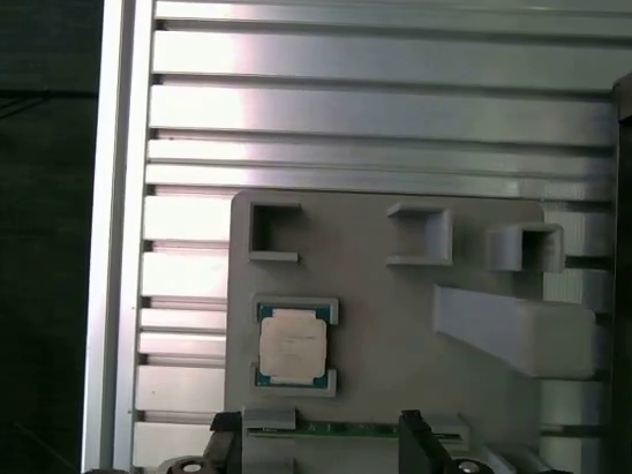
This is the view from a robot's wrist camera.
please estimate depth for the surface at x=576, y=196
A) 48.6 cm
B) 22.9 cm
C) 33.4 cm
C)
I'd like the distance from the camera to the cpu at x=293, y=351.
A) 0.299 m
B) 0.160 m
A)
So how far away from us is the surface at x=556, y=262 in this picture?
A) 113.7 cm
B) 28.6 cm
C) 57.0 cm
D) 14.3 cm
B)
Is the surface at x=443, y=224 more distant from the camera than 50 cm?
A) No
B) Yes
A)
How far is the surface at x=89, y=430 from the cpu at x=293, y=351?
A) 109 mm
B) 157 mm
B)
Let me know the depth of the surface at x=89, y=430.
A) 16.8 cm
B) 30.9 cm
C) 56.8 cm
B)
